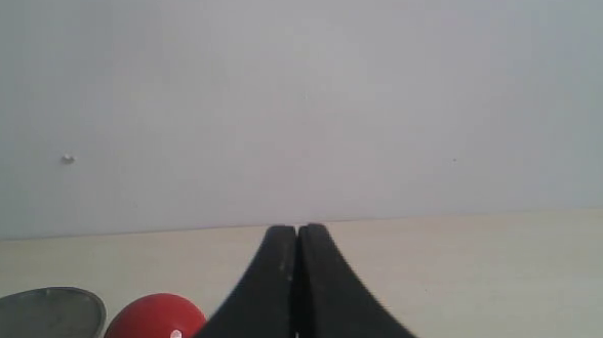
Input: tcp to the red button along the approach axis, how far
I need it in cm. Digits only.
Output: 22.7
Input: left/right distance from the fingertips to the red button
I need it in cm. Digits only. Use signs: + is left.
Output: 11.3
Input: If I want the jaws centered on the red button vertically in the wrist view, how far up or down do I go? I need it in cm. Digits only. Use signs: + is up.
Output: -23.2
